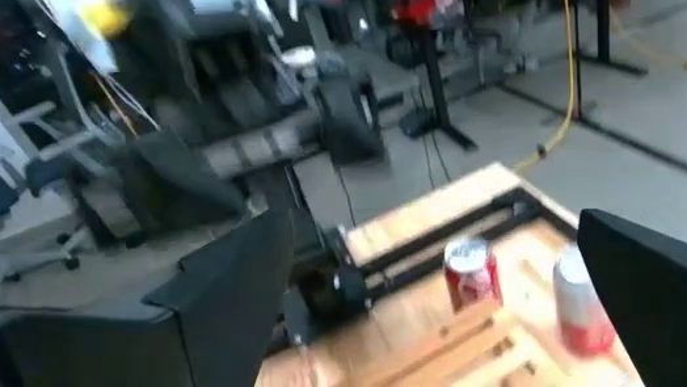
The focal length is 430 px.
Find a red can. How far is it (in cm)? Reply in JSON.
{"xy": [470, 264], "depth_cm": 49.4}
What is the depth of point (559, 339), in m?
0.515
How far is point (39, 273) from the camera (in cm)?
242.6
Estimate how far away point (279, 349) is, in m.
0.591
